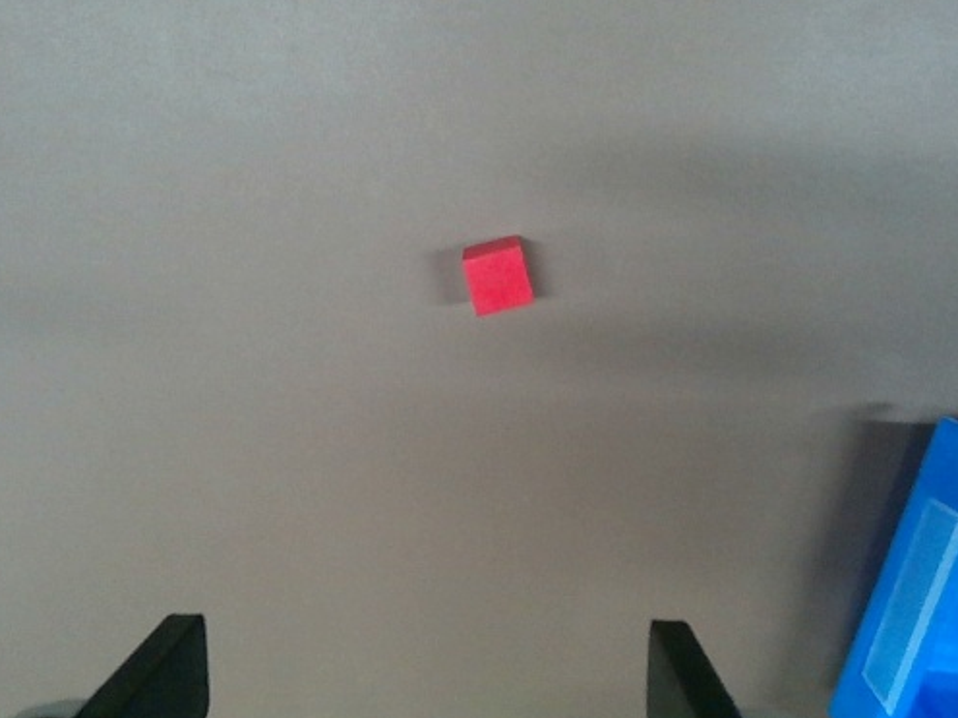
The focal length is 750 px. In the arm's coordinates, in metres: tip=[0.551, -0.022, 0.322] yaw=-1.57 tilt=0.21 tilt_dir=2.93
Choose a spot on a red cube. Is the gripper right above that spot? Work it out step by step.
Red cube: at (498, 277)
Where the gripper would land: (481, 336)
Error right in the image ≈ 0.011 m
Error up in the image ≈ 0.041 m
Image right, in the arm's axes = (cos(yaw), sin(yaw)) = (cos(-1.57), sin(-1.57)) = (0.001, -1.000)
Image up, in the arm's axes = (-sin(yaw), cos(yaw)) = (1.000, 0.001)
Move = error right × image right + error up × image up = 0.011 × (0.001, -1.000) + 0.041 × (1.000, 0.001) = (0.041, -0.011) m
Goal = tip + move = (0.551, -0.022) + (0.041, -0.011) = (0.592, -0.033) m
Length of the move = √(0.041² + (-0.011)²) = 0.042 m
Lined up (within 0.02 m)? 0.042 ≥ 0.02, so no
